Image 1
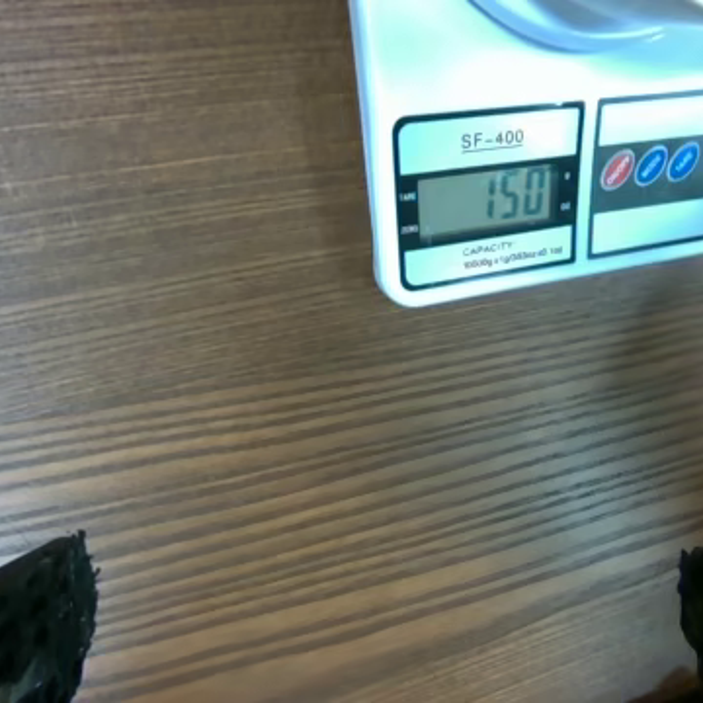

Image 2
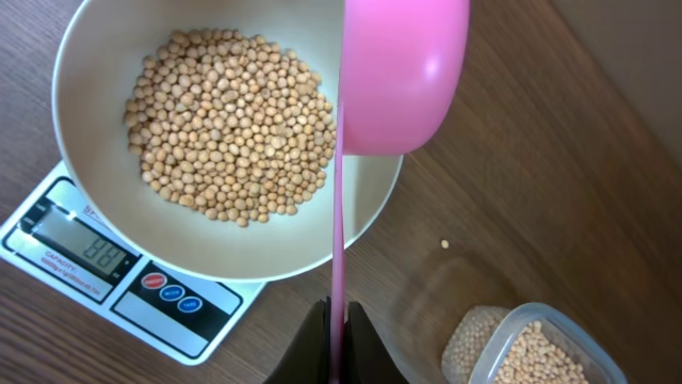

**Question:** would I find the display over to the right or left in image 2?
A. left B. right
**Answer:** A

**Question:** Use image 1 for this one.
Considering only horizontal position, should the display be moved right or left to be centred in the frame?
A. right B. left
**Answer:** B

